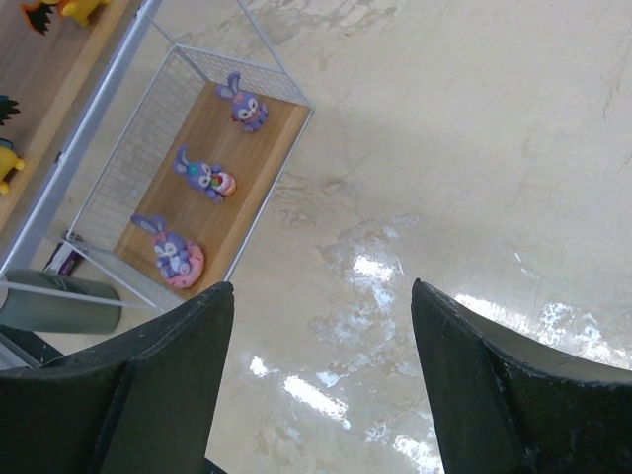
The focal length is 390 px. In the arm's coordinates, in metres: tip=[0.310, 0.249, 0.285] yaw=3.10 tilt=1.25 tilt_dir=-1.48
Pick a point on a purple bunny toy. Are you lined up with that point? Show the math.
Purple bunny toy: pixel (249, 113)
Where the gripper would land, going straight down: (421, 346)
Offset right in the picture: about -0.180 m
Offset up in the picture: about 0.282 m
Picture right, in the arm's axes = (cos(yaw), sin(yaw)) = (cos(3.10), sin(3.10)) = (-0.999, 0.042)
Picture up, in the arm's axes = (-sin(yaw), cos(yaw)) = (-0.042, -0.999)
Move = offset right * picture right + offset up * picture up = -0.180 * (-0.999, 0.042) + 0.282 * (-0.042, -0.999) = (0.168, -0.289) m
Target = tip + move = (0.310, 0.249) + (0.168, -0.289) = (0.478, -0.040) m
Distance to move = sqrt(0.168^2 + (-0.289)^2) = 0.334 m
Lined up (within 0.02 m)? 0.334 >= 0.02, so no
